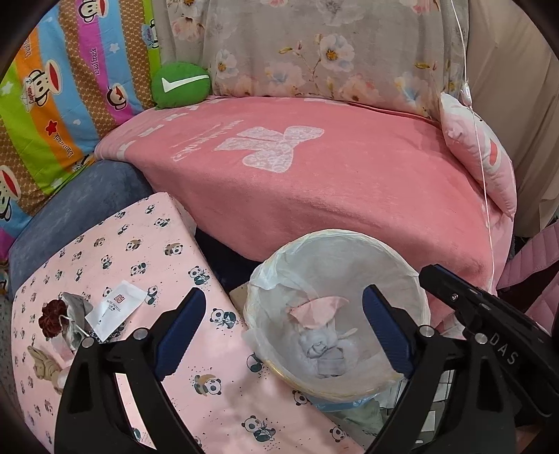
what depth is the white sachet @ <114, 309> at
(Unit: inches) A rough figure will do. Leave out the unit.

9

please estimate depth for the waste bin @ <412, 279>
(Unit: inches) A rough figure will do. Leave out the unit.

11

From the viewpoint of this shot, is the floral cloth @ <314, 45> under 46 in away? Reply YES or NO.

YES

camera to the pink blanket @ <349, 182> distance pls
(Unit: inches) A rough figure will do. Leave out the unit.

15

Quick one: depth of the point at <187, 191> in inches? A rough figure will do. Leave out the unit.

20

